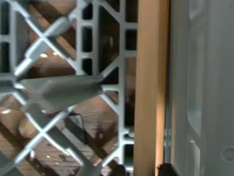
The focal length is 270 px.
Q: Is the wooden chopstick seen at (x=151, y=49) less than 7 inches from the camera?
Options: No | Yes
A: Yes
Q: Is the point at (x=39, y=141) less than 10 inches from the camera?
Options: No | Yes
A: Yes
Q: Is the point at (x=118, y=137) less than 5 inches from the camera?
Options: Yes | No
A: No
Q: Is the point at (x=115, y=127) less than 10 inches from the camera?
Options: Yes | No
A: Yes
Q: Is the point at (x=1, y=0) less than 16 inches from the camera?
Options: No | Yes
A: Yes
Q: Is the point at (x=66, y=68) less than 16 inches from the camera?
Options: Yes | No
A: Yes
